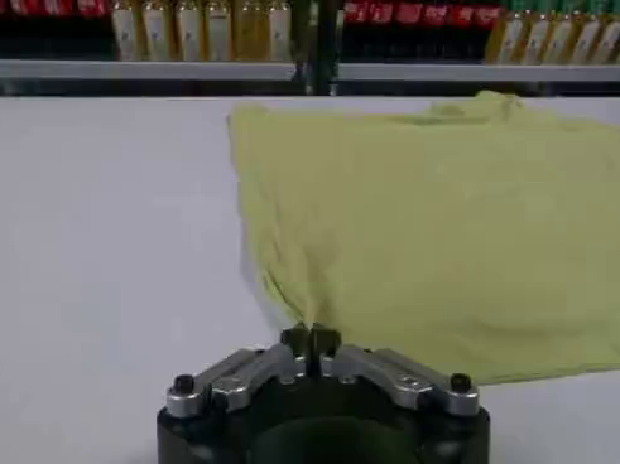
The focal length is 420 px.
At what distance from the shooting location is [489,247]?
31.9 cm

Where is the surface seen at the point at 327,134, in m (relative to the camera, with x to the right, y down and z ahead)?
(0.019, -0.112, 0.480)

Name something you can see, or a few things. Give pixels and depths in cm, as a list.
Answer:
- cloth [472, 226]: 34.3 cm

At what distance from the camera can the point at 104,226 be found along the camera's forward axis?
11.97 inches

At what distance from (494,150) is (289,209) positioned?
0.900 ft

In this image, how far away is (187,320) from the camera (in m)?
0.235

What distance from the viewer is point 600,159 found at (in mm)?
484

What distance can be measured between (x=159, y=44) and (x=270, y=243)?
0.895 m

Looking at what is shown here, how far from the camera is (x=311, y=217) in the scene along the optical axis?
337mm

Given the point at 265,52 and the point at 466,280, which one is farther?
the point at 265,52

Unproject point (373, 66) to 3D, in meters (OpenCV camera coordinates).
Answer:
(0.162, -0.432, 1.099)

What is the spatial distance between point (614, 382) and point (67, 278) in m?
0.319

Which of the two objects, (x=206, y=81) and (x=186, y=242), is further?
(x=206, y=81)

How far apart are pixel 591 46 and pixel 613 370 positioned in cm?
130.8

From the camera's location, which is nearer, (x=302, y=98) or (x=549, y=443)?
(x=549, y=443)

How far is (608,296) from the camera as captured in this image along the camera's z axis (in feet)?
0.929

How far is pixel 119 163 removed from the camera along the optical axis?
391mm

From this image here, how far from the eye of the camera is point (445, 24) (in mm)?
1112
